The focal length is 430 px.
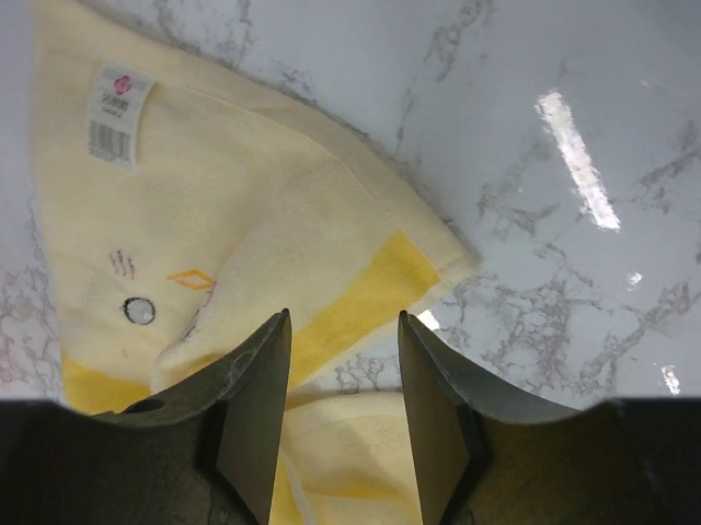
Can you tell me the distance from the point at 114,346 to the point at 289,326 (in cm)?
17.2

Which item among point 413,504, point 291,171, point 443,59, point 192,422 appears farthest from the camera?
point 413,504

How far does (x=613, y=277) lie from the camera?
174 millimetres

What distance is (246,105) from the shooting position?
0.187 m

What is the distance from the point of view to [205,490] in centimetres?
6.3

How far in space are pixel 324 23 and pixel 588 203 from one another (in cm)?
12.6

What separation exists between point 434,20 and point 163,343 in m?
0.228

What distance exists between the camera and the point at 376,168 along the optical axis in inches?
6.94

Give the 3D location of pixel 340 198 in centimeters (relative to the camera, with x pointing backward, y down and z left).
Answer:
(-18.4, -2.8, 0.4)

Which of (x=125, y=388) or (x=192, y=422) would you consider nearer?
(x=192, y=422)

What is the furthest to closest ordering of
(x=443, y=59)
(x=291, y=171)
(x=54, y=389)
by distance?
1. (x=54, y=389)
2. (x=291, y=171)
3. (x=443, y=59)

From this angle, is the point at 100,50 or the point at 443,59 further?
the point at 100,50

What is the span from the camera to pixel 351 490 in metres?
0.248

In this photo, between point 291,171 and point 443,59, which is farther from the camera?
point 291,171

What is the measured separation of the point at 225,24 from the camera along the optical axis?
17.8 centimetres

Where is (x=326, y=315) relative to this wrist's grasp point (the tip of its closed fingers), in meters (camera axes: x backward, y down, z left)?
(-0.068, 0.006, 0.009)

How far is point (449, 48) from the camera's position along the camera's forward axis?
159 mm

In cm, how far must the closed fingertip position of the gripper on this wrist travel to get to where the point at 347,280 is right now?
5.8

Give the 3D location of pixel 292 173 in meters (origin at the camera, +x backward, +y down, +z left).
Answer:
(-0.192, -0.040, 0.025)

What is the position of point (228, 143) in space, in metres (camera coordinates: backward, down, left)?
(-0.198, -0.056, 0.056)

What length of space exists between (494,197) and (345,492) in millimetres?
185

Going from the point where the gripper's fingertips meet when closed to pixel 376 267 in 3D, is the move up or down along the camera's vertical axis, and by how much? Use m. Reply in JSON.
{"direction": "up", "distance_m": 0.019}

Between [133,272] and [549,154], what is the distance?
22.3 cm

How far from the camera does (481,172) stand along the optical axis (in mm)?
173

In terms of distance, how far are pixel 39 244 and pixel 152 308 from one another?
0.083 metres

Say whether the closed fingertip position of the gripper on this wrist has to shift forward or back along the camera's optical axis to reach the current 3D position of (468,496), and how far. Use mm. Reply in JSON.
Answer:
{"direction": "back", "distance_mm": 83}

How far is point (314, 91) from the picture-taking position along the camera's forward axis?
7.11 inches
